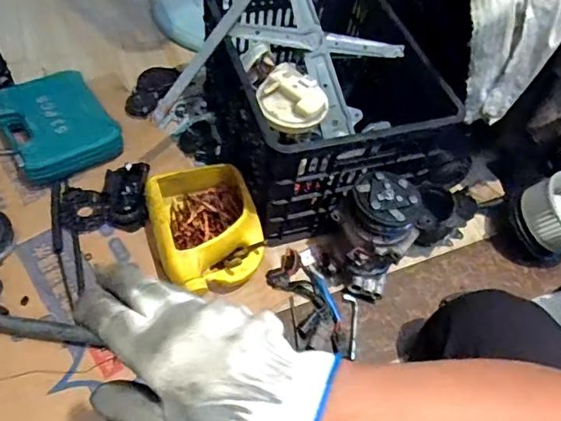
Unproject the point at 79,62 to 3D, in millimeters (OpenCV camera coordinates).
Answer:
(-489, -360, 1185)

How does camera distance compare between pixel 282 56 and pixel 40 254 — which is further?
pixel 282 56

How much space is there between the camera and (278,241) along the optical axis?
973 millimetres

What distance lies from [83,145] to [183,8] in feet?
1.866

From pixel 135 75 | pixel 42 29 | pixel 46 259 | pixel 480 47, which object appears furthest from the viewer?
pixel 42 29

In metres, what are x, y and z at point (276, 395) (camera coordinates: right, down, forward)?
(-0.002, 0.101, 0.266)

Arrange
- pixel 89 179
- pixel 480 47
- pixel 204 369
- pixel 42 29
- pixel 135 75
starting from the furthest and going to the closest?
pixel 42 29 > pixel 135 75 > pixel 89 179 > pixel 480 47 > pixel 204 369

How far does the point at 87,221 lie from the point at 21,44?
2.120ft

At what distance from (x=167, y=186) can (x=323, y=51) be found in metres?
0.382

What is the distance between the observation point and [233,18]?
84.4 cm

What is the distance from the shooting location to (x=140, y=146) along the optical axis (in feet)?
3.396

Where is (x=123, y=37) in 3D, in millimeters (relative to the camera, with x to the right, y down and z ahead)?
(-413, -455, 1284)

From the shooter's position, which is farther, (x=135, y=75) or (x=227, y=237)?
(x=135, y=75)

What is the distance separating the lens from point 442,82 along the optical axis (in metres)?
0.858

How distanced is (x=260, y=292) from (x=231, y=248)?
109 millimetres

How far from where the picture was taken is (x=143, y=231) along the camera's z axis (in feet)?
3.142

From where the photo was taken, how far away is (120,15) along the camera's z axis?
4.485 feet

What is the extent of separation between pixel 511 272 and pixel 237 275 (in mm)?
564

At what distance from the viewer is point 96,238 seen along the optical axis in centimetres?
91.5

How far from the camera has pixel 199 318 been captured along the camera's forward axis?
0.285 m

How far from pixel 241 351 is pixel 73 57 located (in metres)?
1.148

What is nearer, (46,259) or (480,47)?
(480,47)

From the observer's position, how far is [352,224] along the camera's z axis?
2.722ft
